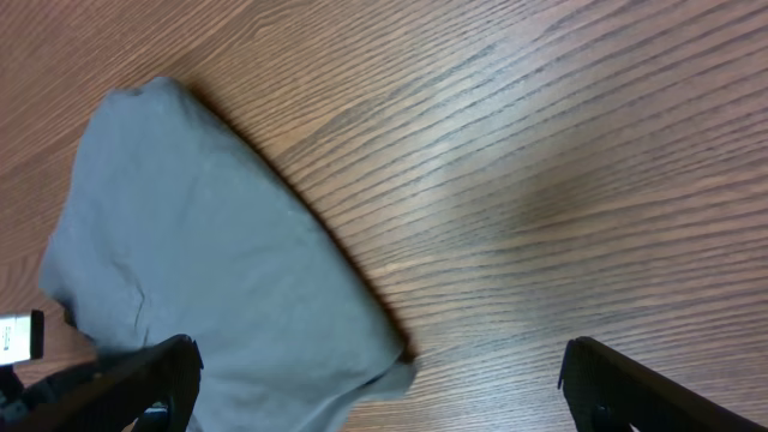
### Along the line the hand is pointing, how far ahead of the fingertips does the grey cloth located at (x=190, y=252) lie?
Approximately 23.2 cm.

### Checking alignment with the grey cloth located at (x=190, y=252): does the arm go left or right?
Left.

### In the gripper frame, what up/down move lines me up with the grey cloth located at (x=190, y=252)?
Down by 10.6 cm.

